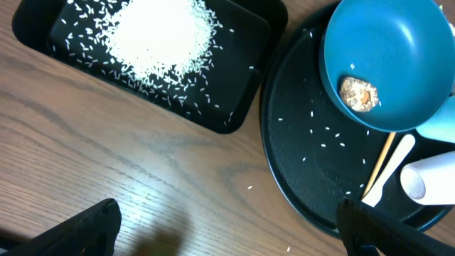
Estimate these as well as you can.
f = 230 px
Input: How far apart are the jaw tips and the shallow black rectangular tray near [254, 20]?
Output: 296 mm
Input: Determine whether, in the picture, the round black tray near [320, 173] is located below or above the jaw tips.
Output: above
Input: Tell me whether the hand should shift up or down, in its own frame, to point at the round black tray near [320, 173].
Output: down
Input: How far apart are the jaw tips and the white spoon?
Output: 333 mm
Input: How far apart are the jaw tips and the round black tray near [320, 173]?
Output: 275 mm
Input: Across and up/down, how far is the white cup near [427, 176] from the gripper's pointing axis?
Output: 268 mm to the right, then 122 mm down
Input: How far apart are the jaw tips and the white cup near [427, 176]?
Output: 344 mm
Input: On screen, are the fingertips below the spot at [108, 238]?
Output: no
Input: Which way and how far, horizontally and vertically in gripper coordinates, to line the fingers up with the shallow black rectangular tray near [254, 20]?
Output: 35 mm to the right, then 66 mm up
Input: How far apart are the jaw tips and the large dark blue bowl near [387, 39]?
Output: 388 mm
